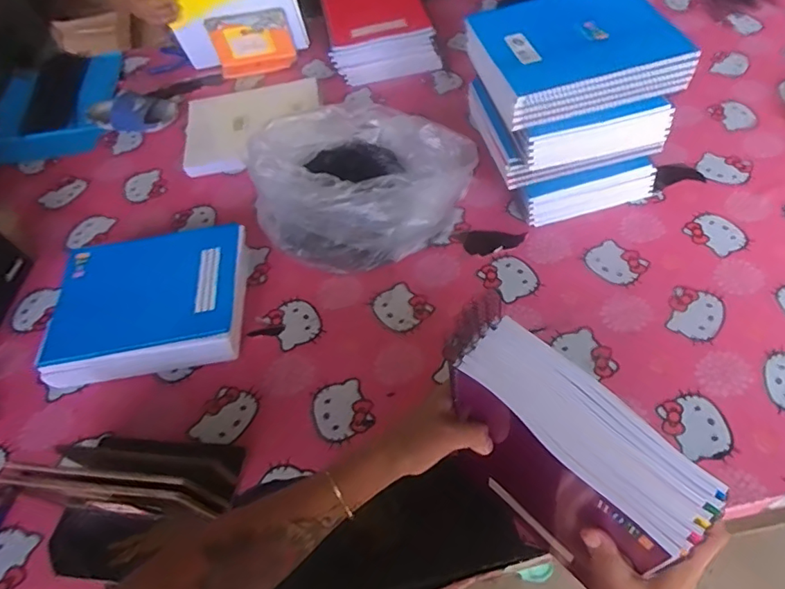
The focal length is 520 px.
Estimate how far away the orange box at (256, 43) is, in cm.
111.8
